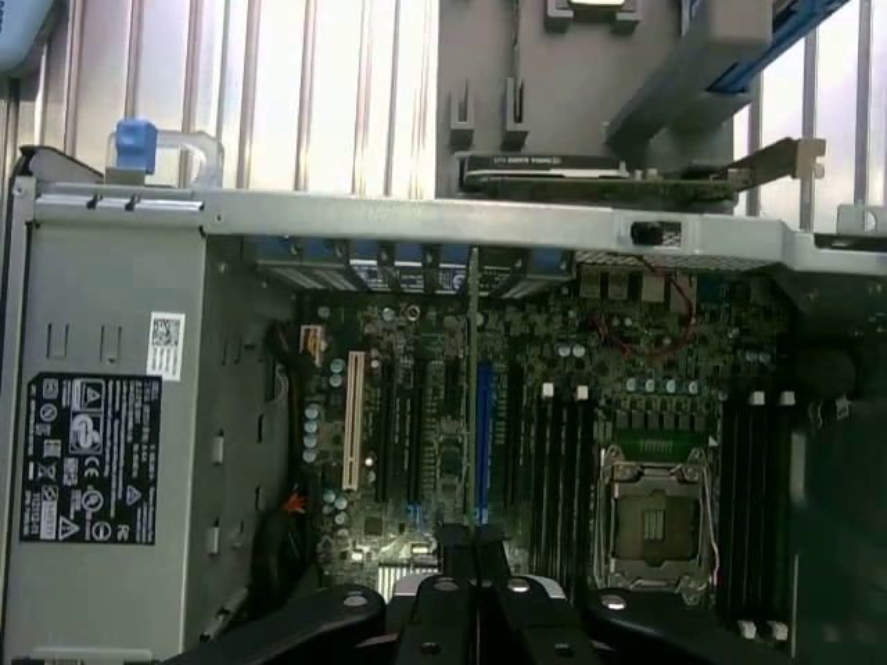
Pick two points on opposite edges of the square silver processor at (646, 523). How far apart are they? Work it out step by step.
Actual span ≈ 7.3 cm
Opposite edges: (597, 521), (708, 526)
Span in pixels = sqrt((708 - 597)^2 + (526 - 521)^2) = 111 px
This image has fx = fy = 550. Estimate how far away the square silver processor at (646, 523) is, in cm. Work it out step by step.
Depth = focal length * actual span / span in pixels = 550 * 7.3 / 111 = 36.2 cm
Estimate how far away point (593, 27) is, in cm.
37.6
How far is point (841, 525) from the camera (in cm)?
31.4
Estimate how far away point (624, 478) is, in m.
0.351
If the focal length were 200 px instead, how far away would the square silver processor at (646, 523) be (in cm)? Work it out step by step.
Depth = focal length * actual span / span in pixels = 200 * 7.3 / 111 = 13.2 cm
